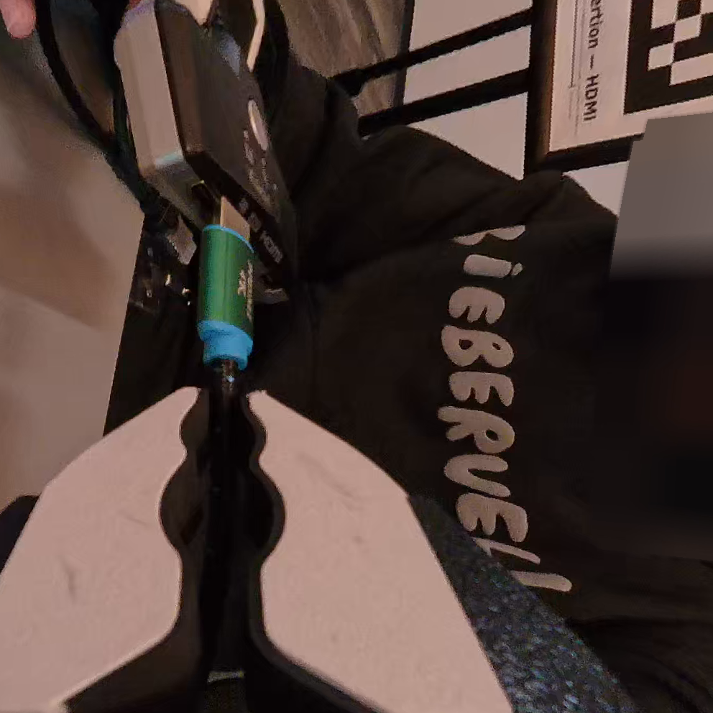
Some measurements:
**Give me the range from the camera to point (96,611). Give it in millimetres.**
Approximately 64mm

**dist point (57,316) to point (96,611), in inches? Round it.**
Approximately 11in

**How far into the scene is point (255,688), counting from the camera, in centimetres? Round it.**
Approximately 7cm

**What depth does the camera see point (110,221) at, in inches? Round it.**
Approximately 13in

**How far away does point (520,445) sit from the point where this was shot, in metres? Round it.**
Approximately 0.45m

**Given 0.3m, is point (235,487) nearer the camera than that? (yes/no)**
Yes

